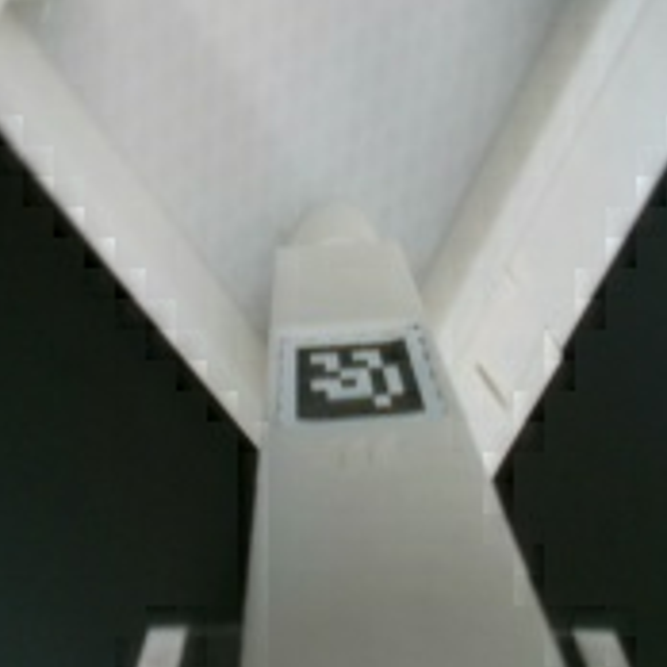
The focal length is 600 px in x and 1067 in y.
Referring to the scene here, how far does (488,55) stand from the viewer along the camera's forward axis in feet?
0.56

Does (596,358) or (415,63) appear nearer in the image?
(415,63)

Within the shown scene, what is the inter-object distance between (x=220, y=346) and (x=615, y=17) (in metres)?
0.11

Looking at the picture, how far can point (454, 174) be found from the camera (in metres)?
0.17

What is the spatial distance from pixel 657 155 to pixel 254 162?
105mm

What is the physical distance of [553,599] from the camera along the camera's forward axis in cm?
20.5

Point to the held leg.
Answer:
(362, 507)

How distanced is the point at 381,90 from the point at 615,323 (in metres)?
0.09

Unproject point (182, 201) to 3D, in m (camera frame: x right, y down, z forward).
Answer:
(-0.043, -0.021, 0.173)

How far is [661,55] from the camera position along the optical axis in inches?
5.80

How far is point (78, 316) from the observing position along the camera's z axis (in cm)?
18.1

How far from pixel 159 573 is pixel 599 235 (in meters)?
0.14

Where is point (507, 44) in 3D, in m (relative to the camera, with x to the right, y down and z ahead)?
(0.048, -0.045, 0.169)

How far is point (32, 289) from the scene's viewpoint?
0.18m

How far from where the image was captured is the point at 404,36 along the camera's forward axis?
168 mm

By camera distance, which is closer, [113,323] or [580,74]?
[580,74]

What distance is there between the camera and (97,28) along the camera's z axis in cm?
16.3

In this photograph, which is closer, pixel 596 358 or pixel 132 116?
pixel 132 116
